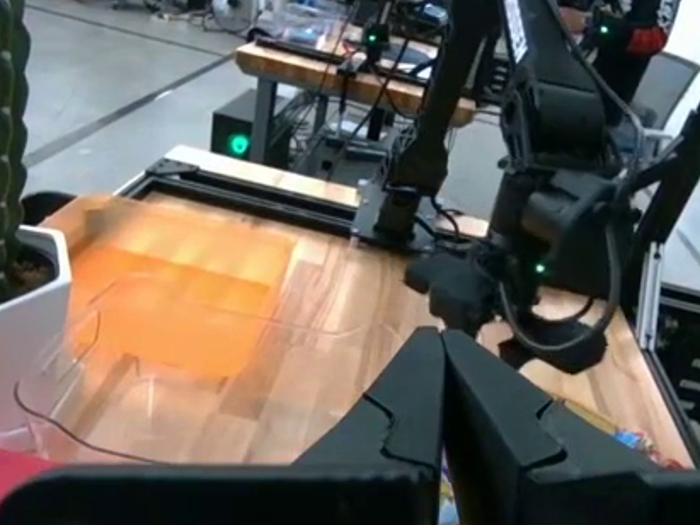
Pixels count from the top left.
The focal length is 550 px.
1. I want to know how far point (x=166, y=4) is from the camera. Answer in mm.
roughly 5731 millimetres
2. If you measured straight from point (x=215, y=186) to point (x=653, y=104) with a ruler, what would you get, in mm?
roughly 3499 millimetres
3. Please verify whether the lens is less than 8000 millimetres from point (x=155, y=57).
yes
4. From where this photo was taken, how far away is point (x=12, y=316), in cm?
roughly 39 centimetres
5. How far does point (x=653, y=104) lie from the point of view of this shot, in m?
roughly 3.45 metres
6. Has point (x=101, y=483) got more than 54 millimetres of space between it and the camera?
no
